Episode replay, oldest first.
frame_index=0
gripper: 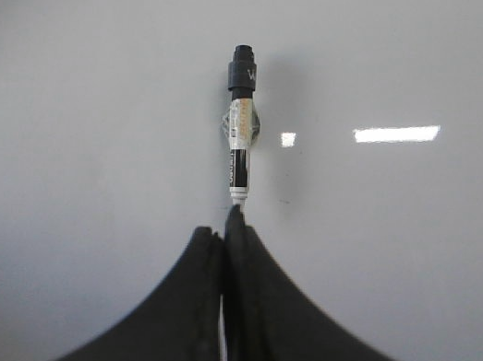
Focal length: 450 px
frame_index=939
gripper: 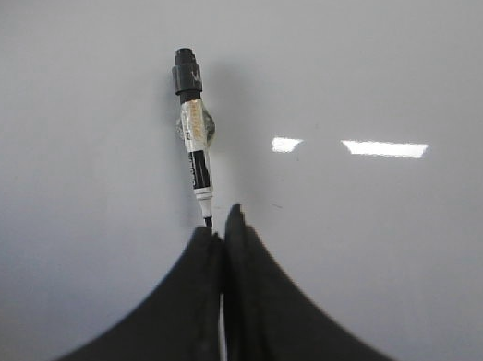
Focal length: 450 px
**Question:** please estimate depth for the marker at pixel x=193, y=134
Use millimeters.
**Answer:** 336mm

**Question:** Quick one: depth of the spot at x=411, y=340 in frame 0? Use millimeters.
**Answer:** 357mm

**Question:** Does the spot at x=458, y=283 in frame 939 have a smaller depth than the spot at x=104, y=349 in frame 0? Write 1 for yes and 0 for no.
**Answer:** 0

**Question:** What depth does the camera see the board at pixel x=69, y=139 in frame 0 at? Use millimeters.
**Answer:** 364mm

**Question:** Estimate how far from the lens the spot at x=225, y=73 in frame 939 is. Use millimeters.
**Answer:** 363mm

